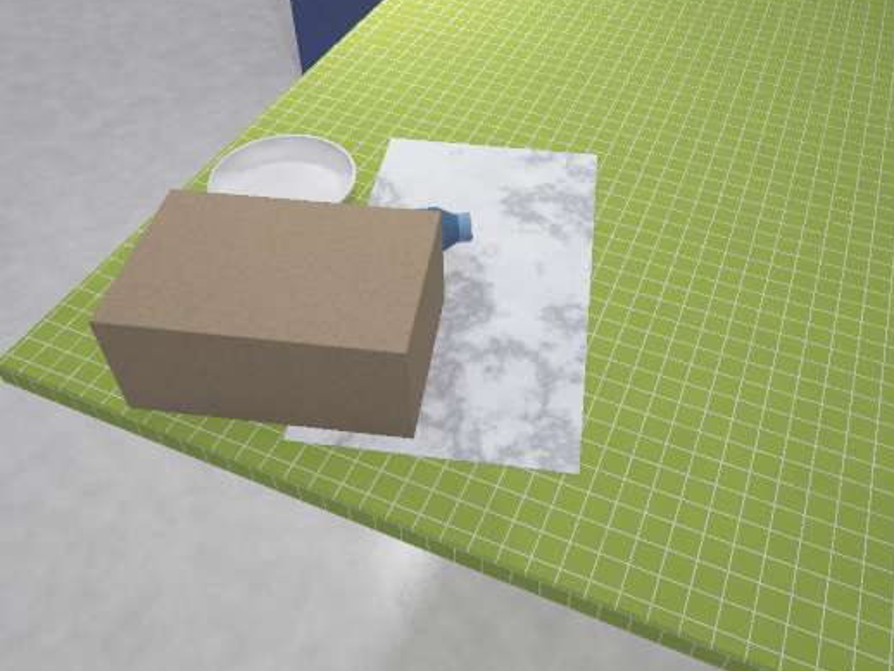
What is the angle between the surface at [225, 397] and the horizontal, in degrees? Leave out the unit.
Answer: 90
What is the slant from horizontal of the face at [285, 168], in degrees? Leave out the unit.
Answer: 0
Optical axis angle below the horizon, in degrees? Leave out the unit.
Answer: 49
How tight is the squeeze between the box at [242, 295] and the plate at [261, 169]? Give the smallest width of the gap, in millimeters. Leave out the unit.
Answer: 60
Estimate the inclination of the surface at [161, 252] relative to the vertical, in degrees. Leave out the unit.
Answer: 90
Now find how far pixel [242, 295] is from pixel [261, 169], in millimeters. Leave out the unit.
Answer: 325
